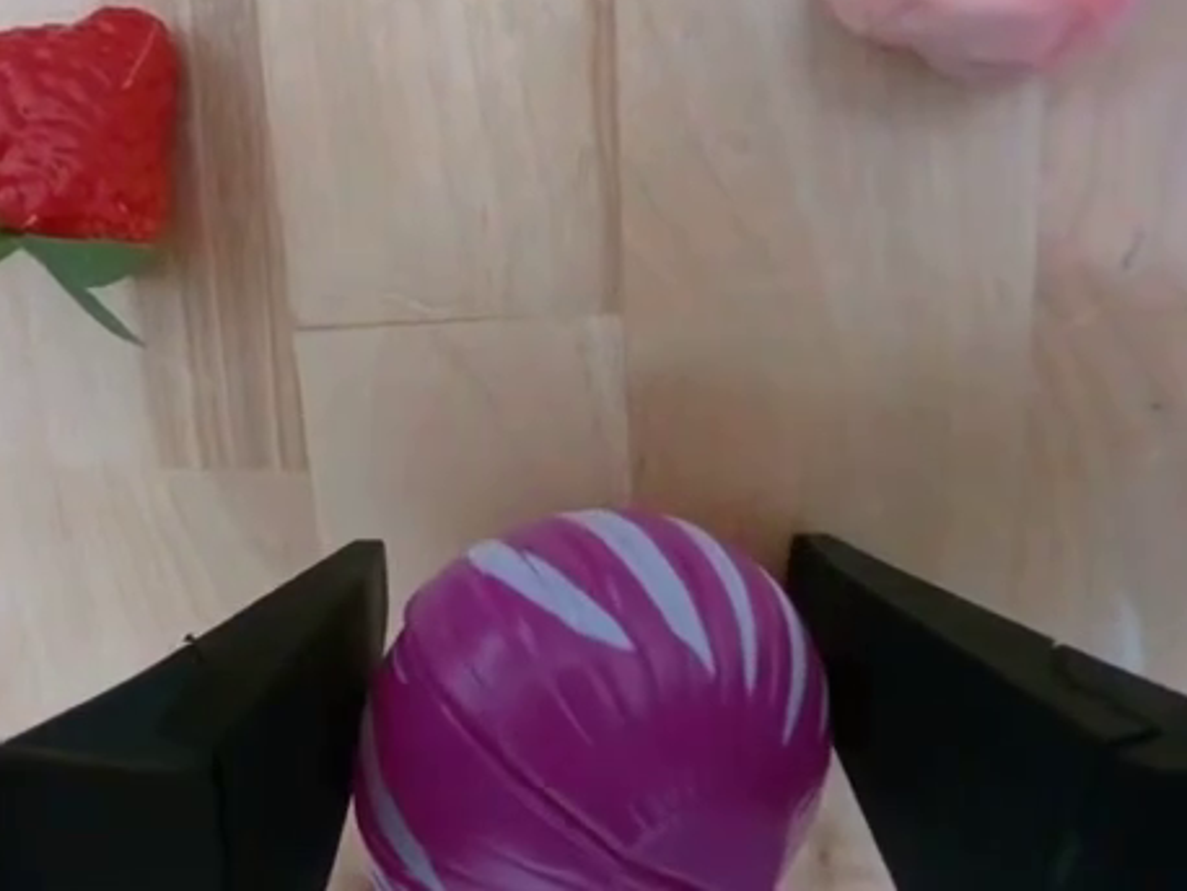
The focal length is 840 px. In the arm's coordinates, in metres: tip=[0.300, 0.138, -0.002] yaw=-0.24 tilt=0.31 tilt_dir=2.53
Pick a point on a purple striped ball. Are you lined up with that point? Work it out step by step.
Purple striped ball: at (597, 698)
Spot straight below the gripper: (587, 571)
Error right in the image ≈ 0.008 m
Error up in the image ≈ 0.002 m
Image right, in the arm's axes = (cos(yaw), sin(yaw)) = (cos(-0.24), sin(-0.24)) = (0.971, -0.238)
Image up, in the arm's axes = (-sin(yaw), cos(yaw)) = (0.238, 0.971)
Move = error right · image right + error up · image up = 0.008 · (0.971, -0.238) + 0.002 · (0.238, 0.971) = (0.008, 0.000) m
Goal = tip + move = (0.300, 0.138) + (0.008, 0.000) = (0.308, 0.138) m
Distance to move = √(0.008² + 0.000²) = 0.008 m
Lined up (within 0.02 m)? 0.008 < 0.02, so yes
